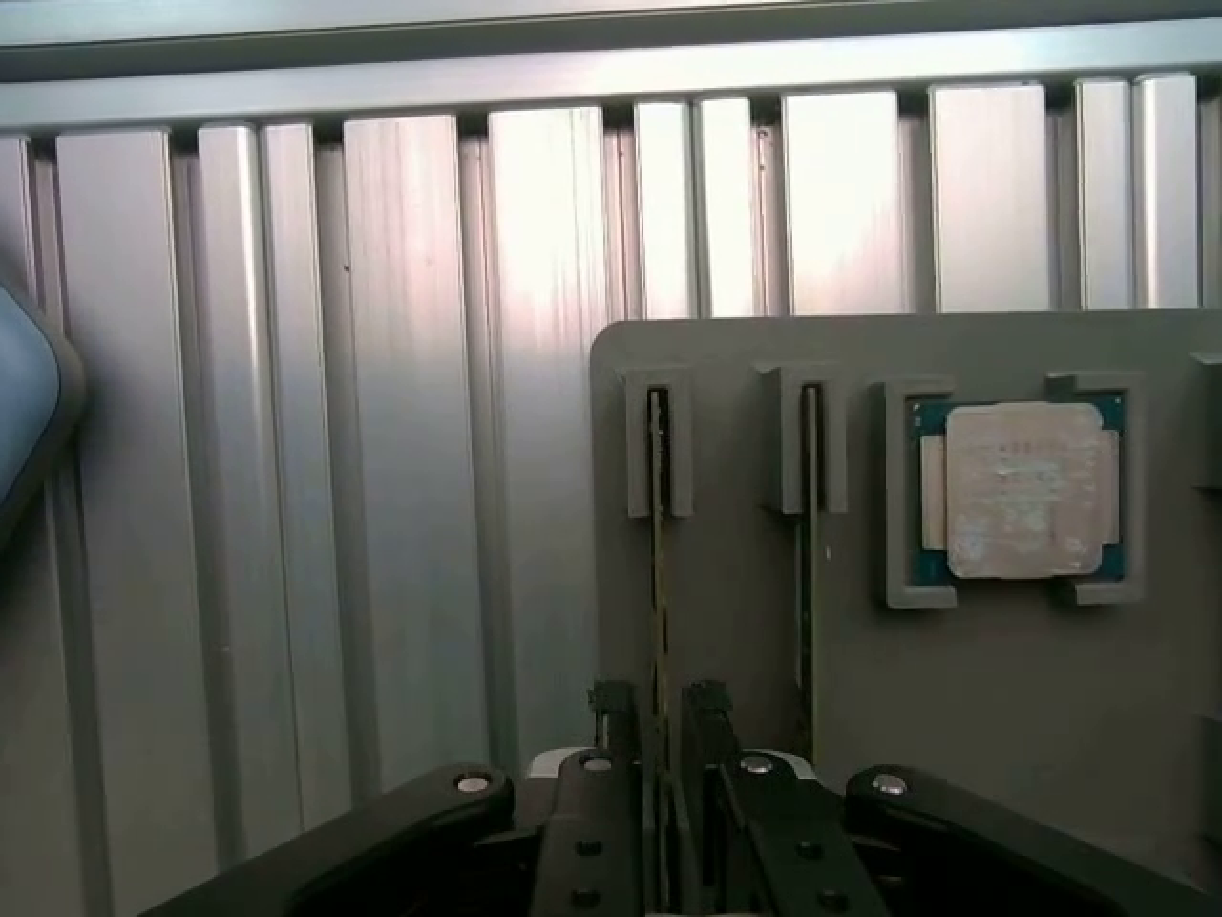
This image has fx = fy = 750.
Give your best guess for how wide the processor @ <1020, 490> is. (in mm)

~48 mm

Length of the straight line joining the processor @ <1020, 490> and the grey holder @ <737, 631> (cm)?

~7.8 cm

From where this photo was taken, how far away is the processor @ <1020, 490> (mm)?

~183 mm

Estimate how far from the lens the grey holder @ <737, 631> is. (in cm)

~19.9 cm

